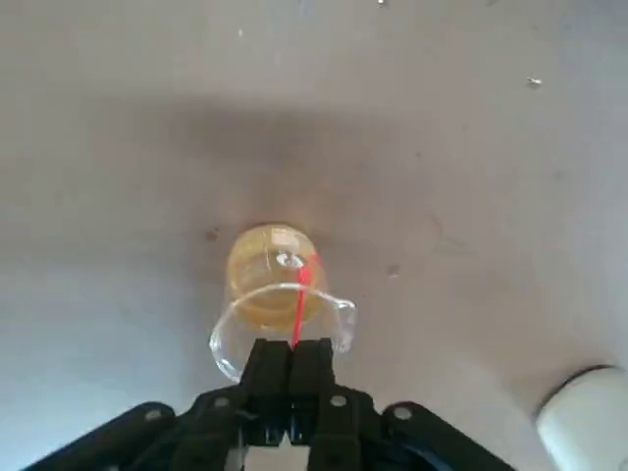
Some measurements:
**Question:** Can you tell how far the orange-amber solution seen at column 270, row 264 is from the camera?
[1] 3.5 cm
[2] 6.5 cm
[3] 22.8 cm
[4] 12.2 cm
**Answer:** 3

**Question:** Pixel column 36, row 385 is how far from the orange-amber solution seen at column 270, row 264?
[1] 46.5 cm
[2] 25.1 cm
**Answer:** 2

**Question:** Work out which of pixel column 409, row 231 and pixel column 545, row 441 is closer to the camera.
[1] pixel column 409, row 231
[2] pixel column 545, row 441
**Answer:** 1

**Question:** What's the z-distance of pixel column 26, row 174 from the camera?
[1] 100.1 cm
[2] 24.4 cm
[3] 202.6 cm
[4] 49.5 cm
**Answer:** 2

